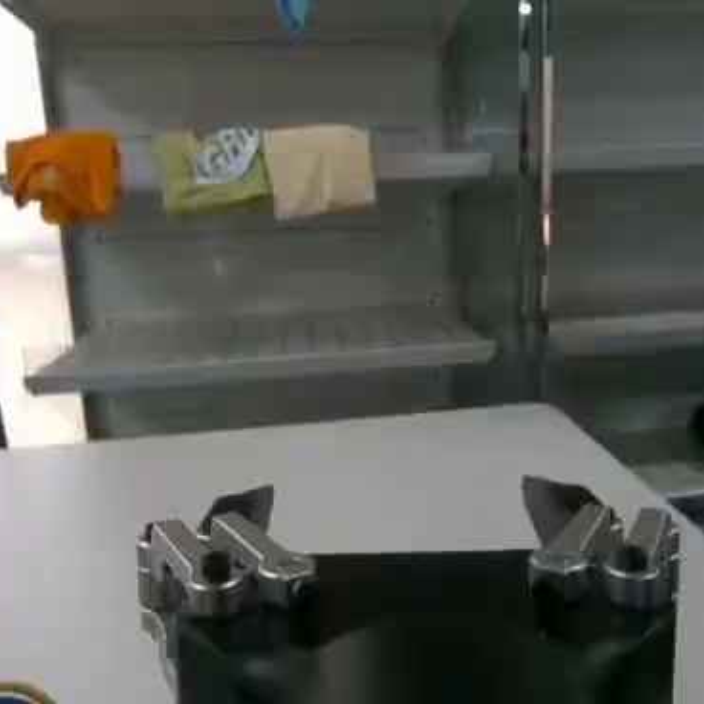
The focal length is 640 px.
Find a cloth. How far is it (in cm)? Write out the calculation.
Position in the image: (64, 165)
Edge pixels: (8, 178), (119, 178)
Size in the image = 119 - 8 = 111 px
Actual size ≈ 19.0 cm
Distance = focal length * actual size / size in the image = 640 * 19.0 / 111 = 109.5 cm
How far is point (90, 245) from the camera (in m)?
1.488
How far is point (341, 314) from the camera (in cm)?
156.1
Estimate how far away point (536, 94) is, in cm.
107.0
